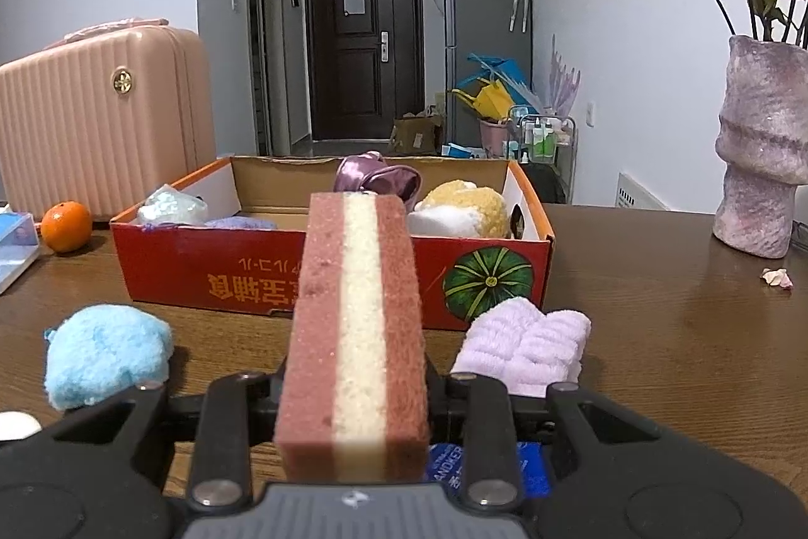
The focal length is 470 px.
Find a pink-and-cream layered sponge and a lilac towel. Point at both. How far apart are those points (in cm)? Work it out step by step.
Pink-and-cream layered sponge: at (356, 326), depth ≈ 10.3 cm
Lilac towel: at (526, 344), depth ≈ 21.4 cm
Offset across the image ≈ 8.8 cm
Depth offset = 21.4 − 10.3 = 11.1 cm
Total distance = √(offset across the image² + depth offset²) = √(8.8² + 11.1²) = 14.2 cm
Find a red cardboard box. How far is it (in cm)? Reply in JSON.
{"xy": [205, 275], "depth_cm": 33.3}
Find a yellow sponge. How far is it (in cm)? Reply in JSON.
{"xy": [462, 199], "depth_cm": 39.6}
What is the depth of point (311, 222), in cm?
13.6
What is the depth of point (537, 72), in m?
2.54
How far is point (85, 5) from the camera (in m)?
2.45
